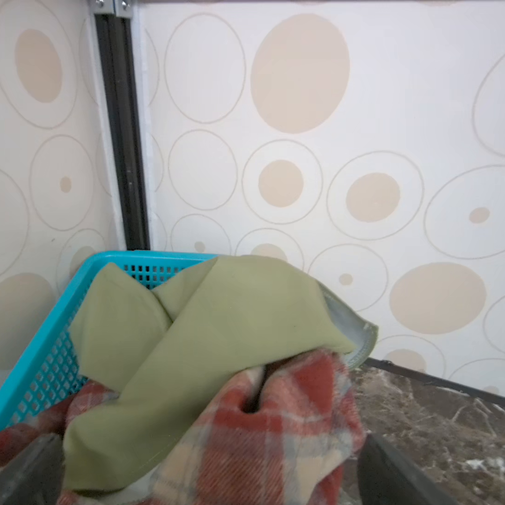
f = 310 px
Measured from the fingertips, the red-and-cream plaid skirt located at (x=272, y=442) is 8.2 cm away.
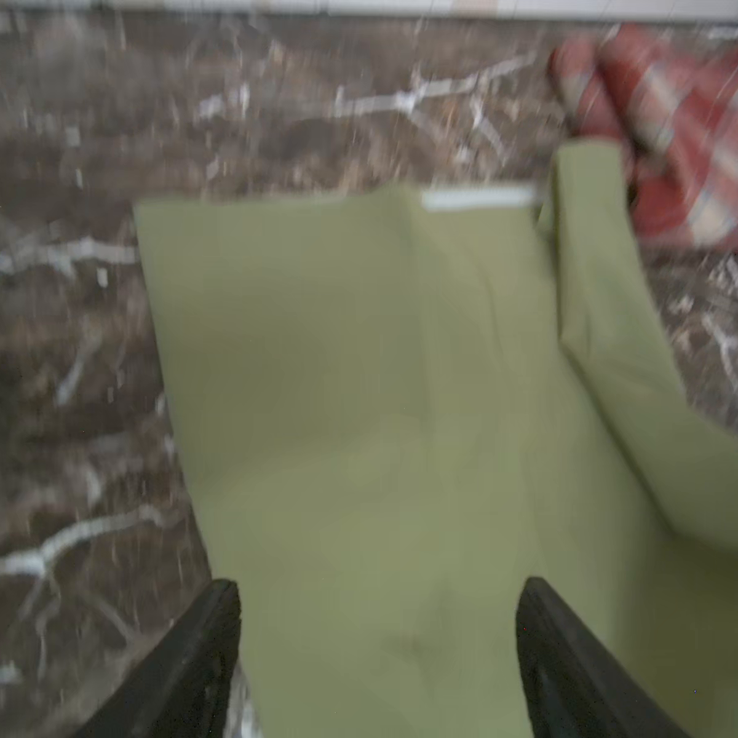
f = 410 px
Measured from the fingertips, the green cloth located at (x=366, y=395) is 18.3 cm away.
